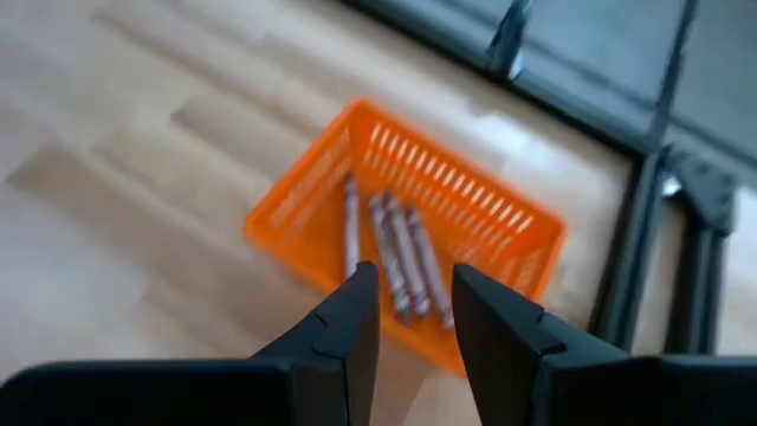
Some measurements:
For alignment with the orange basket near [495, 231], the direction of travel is right.
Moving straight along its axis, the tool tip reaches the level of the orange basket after 5.6 inches.
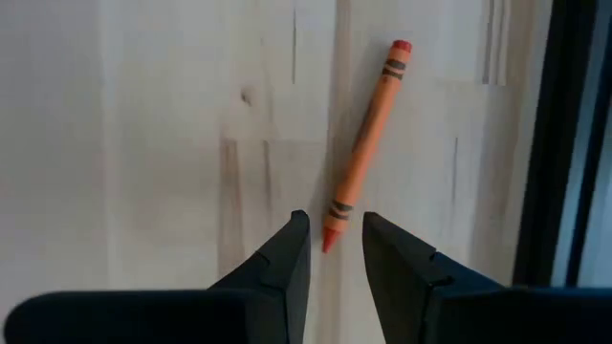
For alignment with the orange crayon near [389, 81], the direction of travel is right.
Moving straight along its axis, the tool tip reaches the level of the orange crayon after 1.2 inches.
